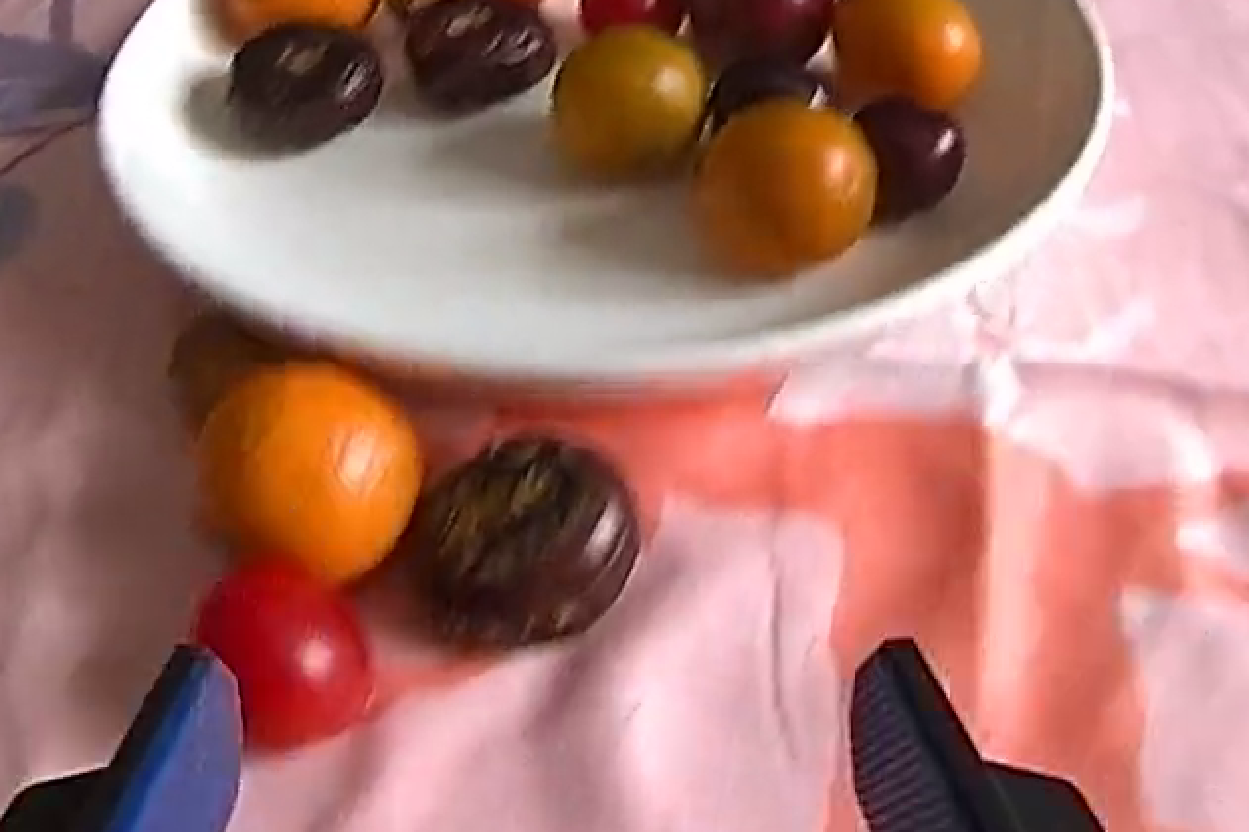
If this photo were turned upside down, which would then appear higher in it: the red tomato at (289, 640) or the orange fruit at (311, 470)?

the red tomato

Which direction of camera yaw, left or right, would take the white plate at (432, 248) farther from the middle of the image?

right

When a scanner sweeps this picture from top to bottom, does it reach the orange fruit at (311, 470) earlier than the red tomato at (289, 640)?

yes

